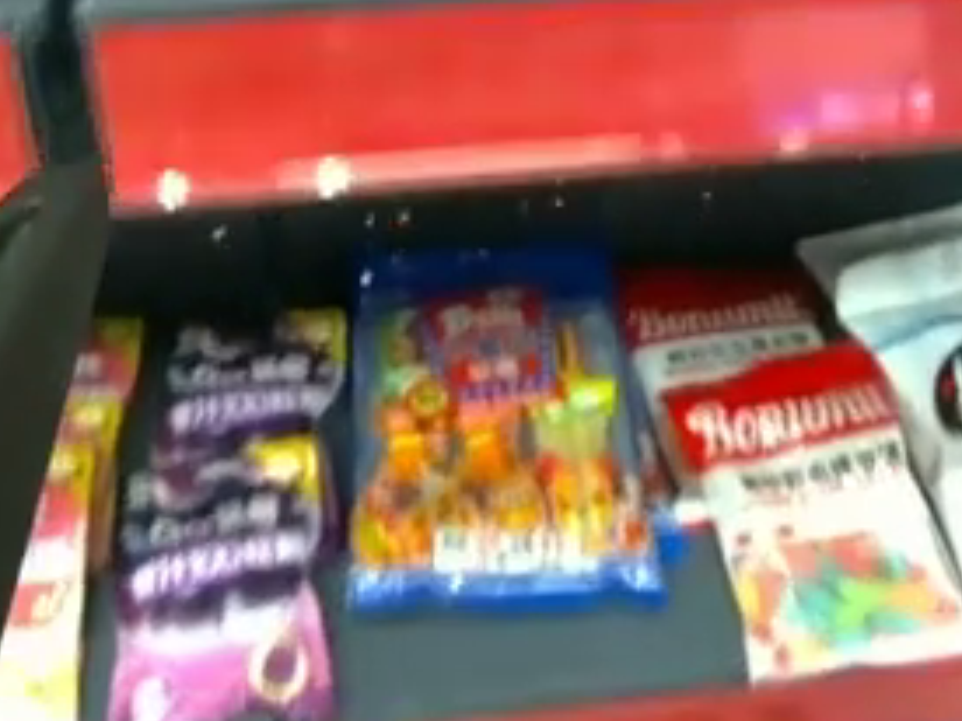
What's the minimum gripper opening that fits around the snack packets at (474, 446)?
I'd put it at 0.157m.

depth of the snack packets at (474, 446)
The snack packets at (474, 446) sits about 0.618m away.

